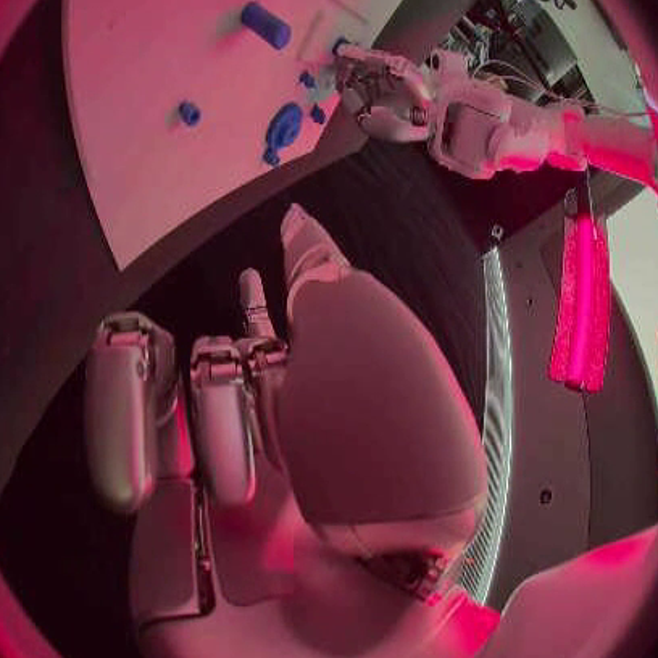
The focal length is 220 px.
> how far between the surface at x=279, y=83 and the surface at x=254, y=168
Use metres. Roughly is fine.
Approximately 0.12 m
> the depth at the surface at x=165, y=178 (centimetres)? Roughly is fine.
Approximately 14 cm
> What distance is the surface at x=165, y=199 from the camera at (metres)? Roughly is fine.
Approximately 0.16 m
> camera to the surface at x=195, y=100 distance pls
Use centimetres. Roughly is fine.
Approximately 11 cm
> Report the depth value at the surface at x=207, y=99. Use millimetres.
Approximately 117 mm
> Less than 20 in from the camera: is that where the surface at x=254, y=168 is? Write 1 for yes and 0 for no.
1
